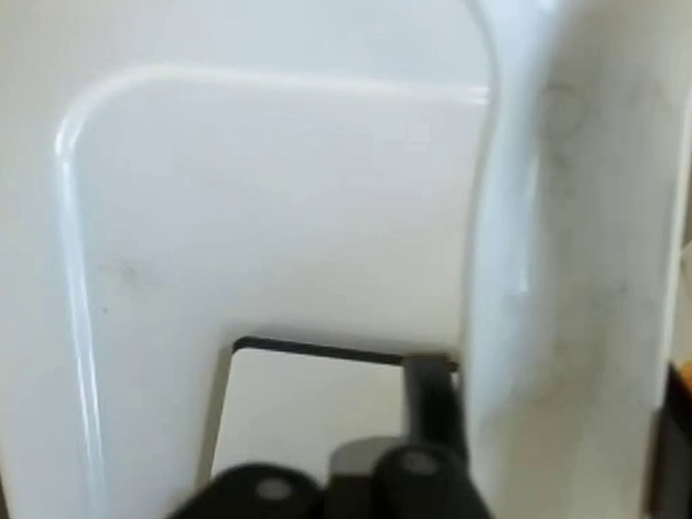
how much farther is point x=126, y=153 compared to the white dustpan @ x=603, y=64
15.0 centimetres
What is the direct line distance between point x=284, y=242 and point x=262, y=238?
0.7 centimetres
Let me know the depth of point x=284, y=242.
32.7 centimetres
Kindly provide the distance between the white dustpan @ x=603, y=64 and point x=404, y=123.
14.8 centimetres
Given 25 centimetres, is point x=262, y=238 nearer the camera than that?
no
Report the depth value at point x=404, y=123.
29.7 centimetres
